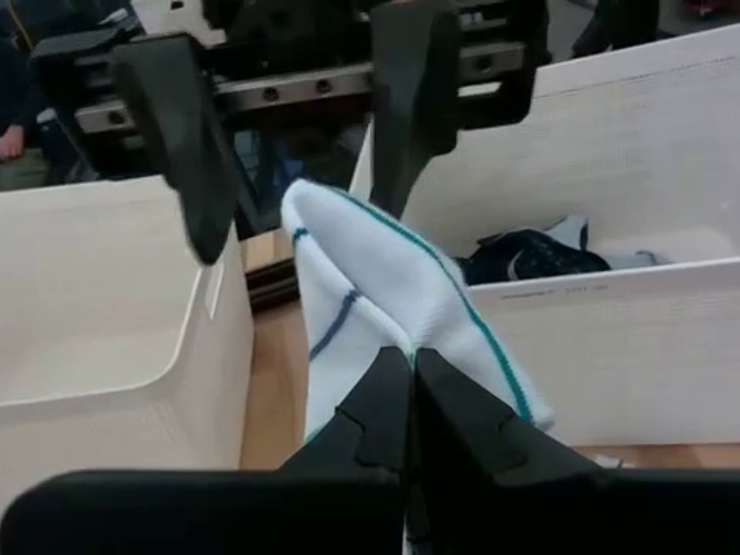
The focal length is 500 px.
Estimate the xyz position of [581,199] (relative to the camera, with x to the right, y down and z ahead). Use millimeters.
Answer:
(233, -86, 552)

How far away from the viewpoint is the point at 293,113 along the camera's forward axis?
0.20m

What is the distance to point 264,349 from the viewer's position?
62.8 cm

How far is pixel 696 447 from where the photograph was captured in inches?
15.74

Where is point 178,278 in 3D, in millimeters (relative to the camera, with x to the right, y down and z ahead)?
(-234, 1, 603)

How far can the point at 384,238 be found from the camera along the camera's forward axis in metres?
0.12

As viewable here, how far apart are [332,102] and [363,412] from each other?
0.15 m

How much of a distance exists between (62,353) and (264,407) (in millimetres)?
292

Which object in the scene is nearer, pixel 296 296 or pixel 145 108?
pixel 145 108

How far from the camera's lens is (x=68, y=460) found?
362 mm

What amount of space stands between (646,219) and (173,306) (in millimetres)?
567

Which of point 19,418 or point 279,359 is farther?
point 279,359

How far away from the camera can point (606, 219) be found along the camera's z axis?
56.1 cm

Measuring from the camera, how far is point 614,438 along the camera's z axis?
1.334ft

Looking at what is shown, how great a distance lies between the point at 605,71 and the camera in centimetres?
46.9

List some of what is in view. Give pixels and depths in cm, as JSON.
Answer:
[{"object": "sock", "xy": [381, 281], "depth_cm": 12.0}]

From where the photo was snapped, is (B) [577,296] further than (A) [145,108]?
Yes

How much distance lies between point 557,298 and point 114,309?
54.2 centimetres
